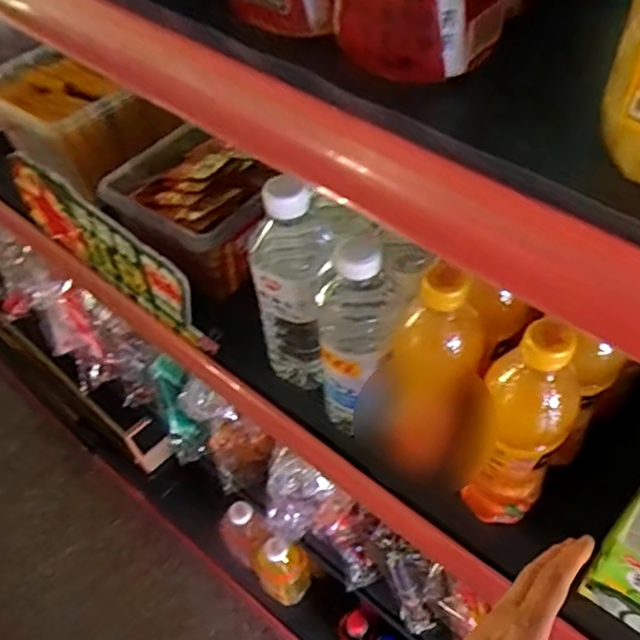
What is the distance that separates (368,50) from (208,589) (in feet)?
4.576

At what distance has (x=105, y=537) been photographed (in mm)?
1603

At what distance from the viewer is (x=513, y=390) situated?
15.31 inches

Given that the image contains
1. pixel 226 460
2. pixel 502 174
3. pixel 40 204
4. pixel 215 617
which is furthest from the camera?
pixel 215 617

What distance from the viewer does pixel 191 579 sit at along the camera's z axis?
1.460m

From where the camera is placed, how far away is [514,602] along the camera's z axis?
15.23 inches

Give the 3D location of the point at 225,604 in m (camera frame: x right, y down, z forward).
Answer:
(-0.214, 0.649, 1.399)

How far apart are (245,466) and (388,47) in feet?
2.621

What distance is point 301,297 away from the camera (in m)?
0.510

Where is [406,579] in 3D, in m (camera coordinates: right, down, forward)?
(0.107, 0.322, 0.750)

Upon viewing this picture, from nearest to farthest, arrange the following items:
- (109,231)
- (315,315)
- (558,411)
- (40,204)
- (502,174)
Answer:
(502,174) < (558,411) < (315,315) < (109,231) < (40,204)

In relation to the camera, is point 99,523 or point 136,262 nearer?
point 136,262

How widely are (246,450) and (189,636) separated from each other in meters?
0.724

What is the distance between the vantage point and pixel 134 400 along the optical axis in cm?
111.7

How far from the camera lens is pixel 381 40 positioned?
0.912 ft

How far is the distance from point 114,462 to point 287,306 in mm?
1258

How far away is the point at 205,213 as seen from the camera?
2.072 feet

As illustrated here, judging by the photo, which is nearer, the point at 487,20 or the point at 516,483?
the point at 487,20

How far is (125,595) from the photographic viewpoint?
150.7 centimetres

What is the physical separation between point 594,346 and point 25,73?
0.767 metres

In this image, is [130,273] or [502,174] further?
[130,273]

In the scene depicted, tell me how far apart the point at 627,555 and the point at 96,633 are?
56.16 inches

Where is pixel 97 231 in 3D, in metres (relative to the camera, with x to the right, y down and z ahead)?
(-0.219, -0.085, 0.655)
